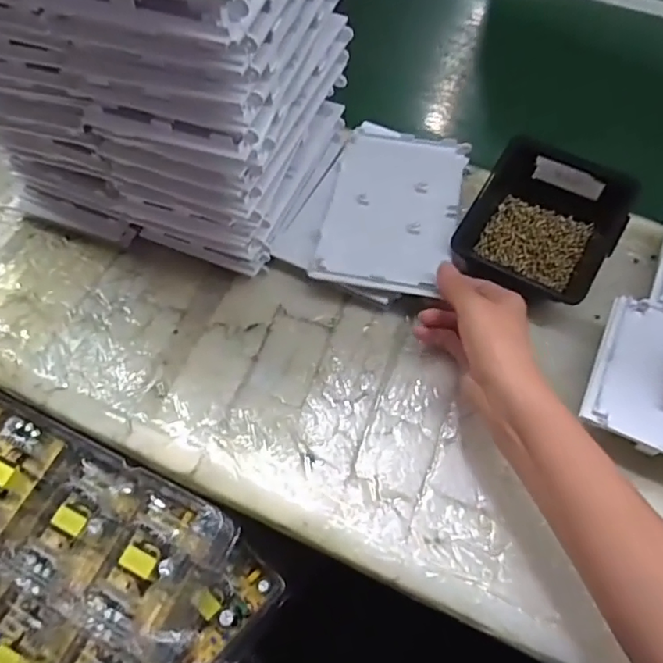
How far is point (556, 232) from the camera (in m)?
0.479
